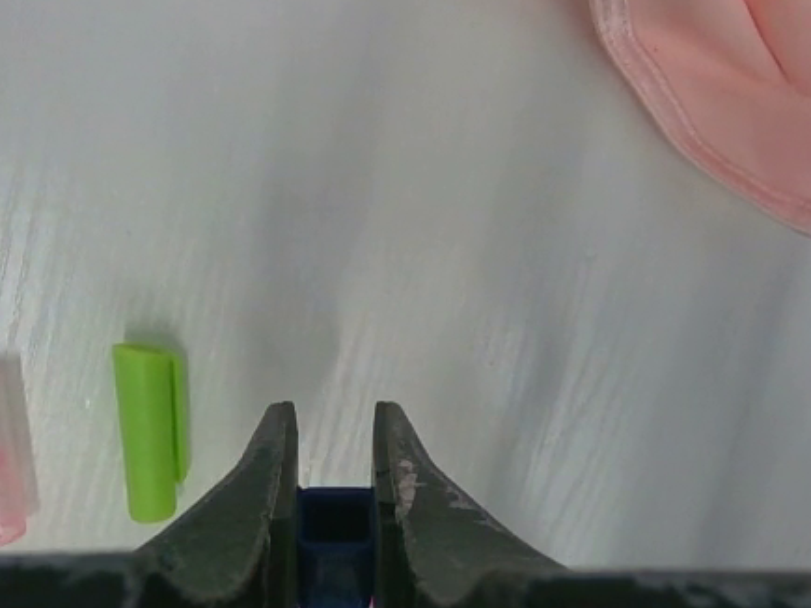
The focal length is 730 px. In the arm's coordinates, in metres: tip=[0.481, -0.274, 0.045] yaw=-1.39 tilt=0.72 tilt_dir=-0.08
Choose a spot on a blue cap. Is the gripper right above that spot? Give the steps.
Blue cap: pixel (334, 528)
Going straight down, the gripper lands at: (314, 384)
Error right in the image ≈ -0.008 m (as if seen from straight overhead; perspective puts the point's pixel right of the landing spot)
Error up in the image ≈ -0.007 m
Image right, in the arm's axes = (cos(yaw), sin(yaw)) = (cos(-1.39), sin(-1.39)) = (0.180, -0.984)
Image up, in the arm's axes = (-sin(yaw), cos(yaw)) = (0.984, 0.180)
Move = error right × image right + error up × image up = -0.008 × (0.180, -0.984) + (-0.007) × (0.984, 0.180) = (-0.008, 0.007) m
Target = tip + move = (0.481, -0.274) + (-0.008, 0.007) = (0.473, -0.267) m
Length of the move = √((-0.008)² + 0.007²) = 0.011 m
Lined up (within 0.02 m)? 0.011 < 0.02, so yes
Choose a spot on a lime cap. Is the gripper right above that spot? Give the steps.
Lime cap: pixel (151, 457)
Going straight down, the gripper lands at: (314, 384)
Error right in the image ≈ -0.039 m
Error up in the image ≈ -0.013 m
Image right, in the arm's axes = (cos(yaw), sin(yaw)) = (cos(-1.39), sin(-1.39)) = (0.180, -0.984)
Image up, in the arm's axes = (-sin(yaw), cos(yaw)) = (0.984, 0.180)
Move = error right × image right + error up × image up = -0.039 × (0.180, -0.984) + (-0.013) × (0.984, 0.180) = (-0.020, 0.036) m
Target = tip + move = (0.481, -0.274) + (-0.020, 0.036) = (0.461, -0.238) m
Length of the move = √((-0.020)² + 0.036²) = 0.041 m
Lined up (within 0.02 m)? 0.041 ≥ 0.02, so no
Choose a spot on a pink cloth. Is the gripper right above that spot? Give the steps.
Pink cloth: pixel (750, 47)
Going straight down, the gripper lands at: (314, 384)
Error right in the image ≈ 0.098 m
Error up in the image ≈ 0.078 m
Image right, in the arm's axes = (cos(yaw), sin(yaw)) = (cos(-1.39), sin(-1.39)) = (0.180, -0.984)
Image up, in the arm's axes = (-sin(yaw), cos(yaw)) = (0.984, 0.180)
Move = error right × image right + error up × image up = 0.098 × (0.180, -0.984) + 0.078 × (0.984, 0.180) = (0.094, -0.082) m
Target = tip + move = (0.481, -0.274) + (0.094, -0.082) = (0.575, -0.356) m
Length of the move = √(0.094² + (-0.082)²) = 0.125 m
Lined up (within 0.02 m)? 0.125 ≥ 0.02, so no
